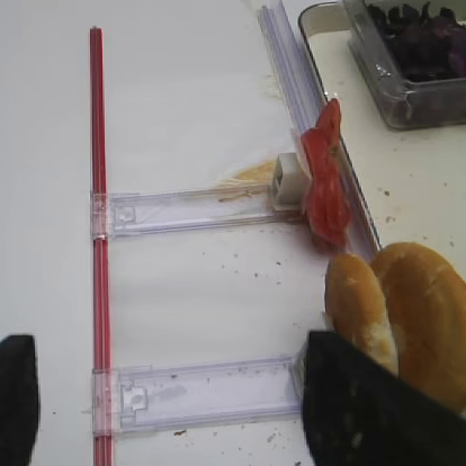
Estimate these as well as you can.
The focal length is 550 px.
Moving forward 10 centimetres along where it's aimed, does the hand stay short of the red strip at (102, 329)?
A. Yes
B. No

A. Yes

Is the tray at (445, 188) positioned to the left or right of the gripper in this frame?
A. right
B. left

A. right

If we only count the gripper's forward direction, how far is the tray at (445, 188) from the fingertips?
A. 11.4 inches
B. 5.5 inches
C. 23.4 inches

A. 11.4 inches

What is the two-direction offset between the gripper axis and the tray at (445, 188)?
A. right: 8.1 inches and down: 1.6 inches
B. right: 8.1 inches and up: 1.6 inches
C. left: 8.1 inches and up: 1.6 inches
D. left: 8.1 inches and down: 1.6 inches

A. right: 8.1 inches and down: 1.6 inches

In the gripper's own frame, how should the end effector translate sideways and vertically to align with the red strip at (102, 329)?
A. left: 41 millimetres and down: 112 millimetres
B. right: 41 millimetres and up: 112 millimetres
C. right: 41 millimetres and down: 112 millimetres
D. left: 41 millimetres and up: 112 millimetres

A. left: 41 millimetres and down: 112 millimetres

